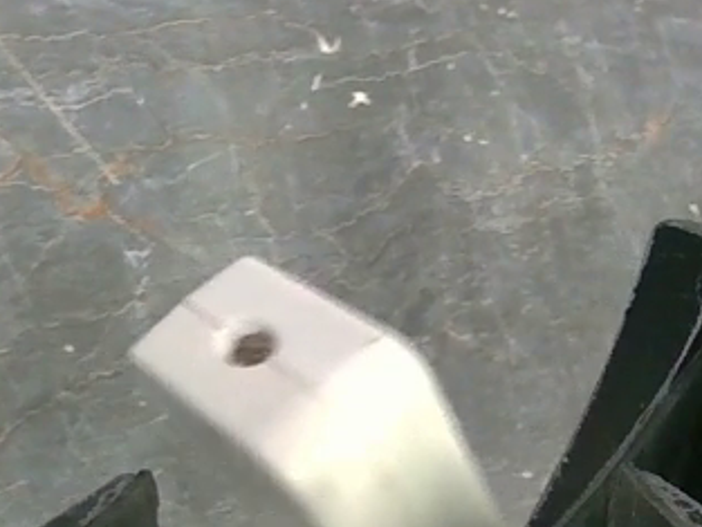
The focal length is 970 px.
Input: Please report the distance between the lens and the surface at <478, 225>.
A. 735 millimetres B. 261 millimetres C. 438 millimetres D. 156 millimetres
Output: C.
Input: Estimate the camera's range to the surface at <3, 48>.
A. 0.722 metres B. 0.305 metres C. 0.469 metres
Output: B.
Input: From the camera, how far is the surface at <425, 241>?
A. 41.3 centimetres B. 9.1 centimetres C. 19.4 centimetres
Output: A.
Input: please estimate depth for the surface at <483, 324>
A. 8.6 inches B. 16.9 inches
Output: B.
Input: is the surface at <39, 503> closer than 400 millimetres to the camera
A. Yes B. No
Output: A.
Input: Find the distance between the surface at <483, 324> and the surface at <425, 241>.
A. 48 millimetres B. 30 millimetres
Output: A.
